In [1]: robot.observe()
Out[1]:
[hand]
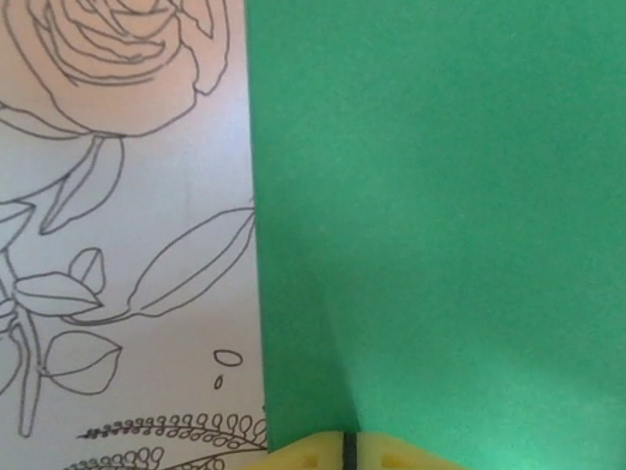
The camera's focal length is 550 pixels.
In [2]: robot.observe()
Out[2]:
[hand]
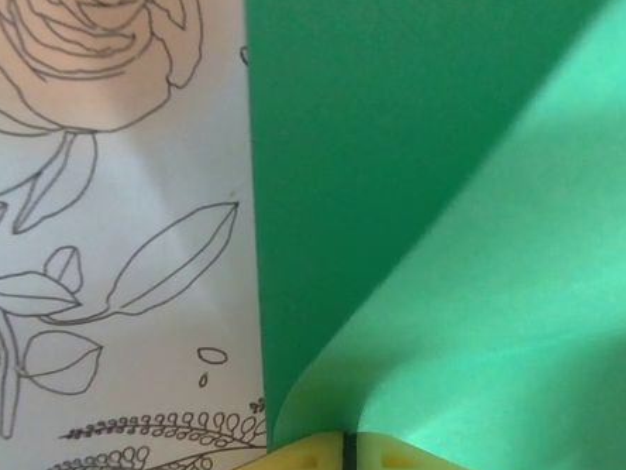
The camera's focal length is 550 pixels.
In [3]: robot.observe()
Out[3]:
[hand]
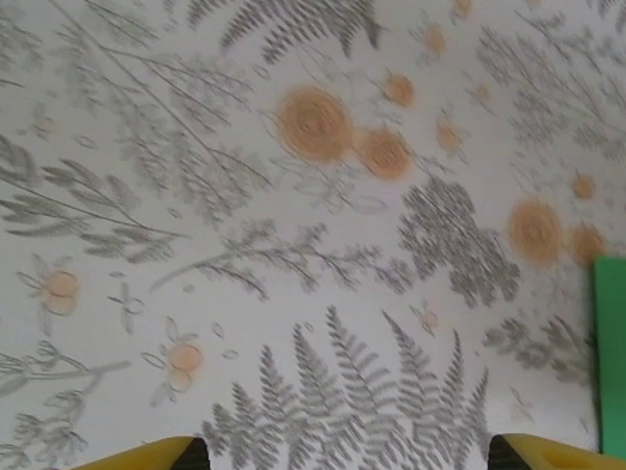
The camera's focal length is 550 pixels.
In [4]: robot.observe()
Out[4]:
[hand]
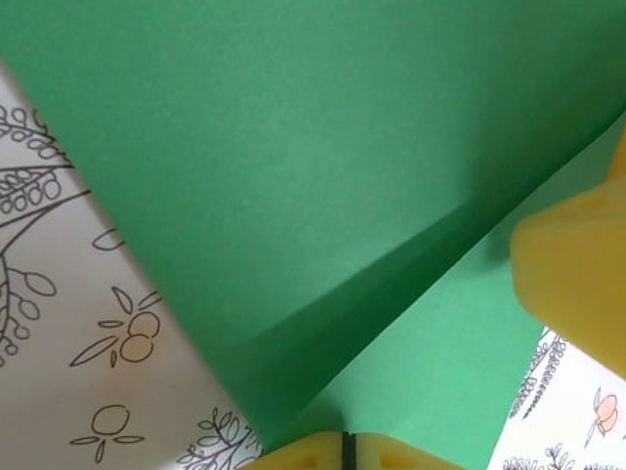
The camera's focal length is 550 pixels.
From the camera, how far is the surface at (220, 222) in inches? 3.6 inches
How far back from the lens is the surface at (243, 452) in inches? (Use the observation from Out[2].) 3.3 inches
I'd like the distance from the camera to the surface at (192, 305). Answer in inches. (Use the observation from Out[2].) 2.9 inches
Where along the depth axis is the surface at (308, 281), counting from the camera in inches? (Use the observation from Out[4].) 3.9 inches
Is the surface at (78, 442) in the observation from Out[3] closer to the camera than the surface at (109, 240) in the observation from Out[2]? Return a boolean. false
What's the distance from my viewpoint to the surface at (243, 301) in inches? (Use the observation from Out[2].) 3.1 inches
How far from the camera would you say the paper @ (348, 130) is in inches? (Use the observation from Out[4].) 3.8 inches
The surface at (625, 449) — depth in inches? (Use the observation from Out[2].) 5.1 inches
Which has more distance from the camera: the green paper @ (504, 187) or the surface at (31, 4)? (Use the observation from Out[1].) the green paper @ (504, 187)
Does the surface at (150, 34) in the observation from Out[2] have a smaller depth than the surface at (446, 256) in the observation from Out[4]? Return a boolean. true
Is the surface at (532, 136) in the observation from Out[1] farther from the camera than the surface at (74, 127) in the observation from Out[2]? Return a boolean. true
